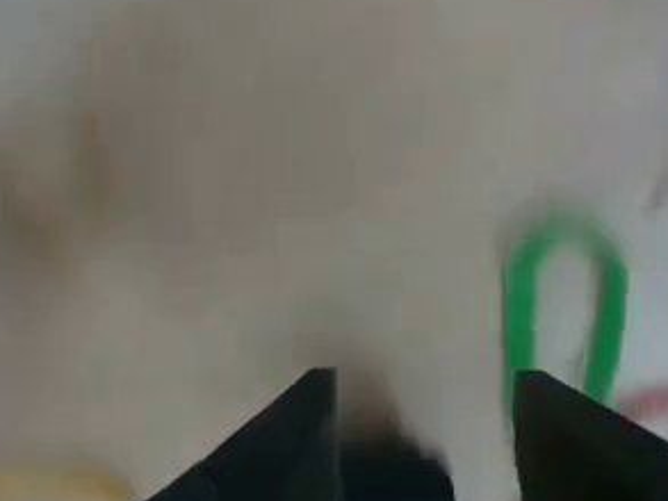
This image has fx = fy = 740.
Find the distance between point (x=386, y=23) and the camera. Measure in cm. 13.1
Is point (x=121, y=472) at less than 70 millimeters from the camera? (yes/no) No
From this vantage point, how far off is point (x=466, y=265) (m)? 0.152
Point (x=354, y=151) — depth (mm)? 138
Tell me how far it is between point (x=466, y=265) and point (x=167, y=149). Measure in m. 0.064
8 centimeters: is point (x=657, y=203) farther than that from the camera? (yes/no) Yes
